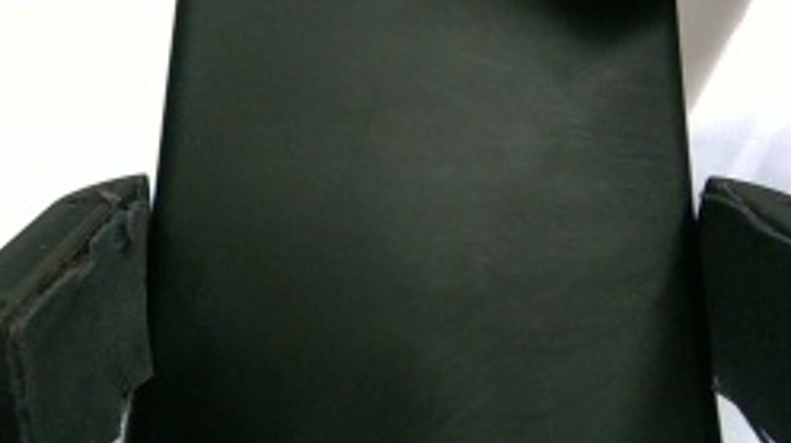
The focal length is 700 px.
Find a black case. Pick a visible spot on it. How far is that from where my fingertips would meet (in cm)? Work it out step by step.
Where the fingertips would meet: at (416, 241), depth ≈ 11.4 cm
Black case: at (425, 409), depth ≈ 9.2 cm
Forward = object depth − fingertip depth = 9.2 − 11.4 = -2.2 cm
Right of the fingertips ≈ 0.0 cm
Down from the fingertips ≈ 2.1 cm
Distance = √(forward² + right² + down²) = √((-2.2)² + 0.0² + 2.1²) = 3.0 cm
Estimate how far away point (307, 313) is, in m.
0.097
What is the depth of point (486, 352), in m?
0.093
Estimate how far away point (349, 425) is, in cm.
9.3
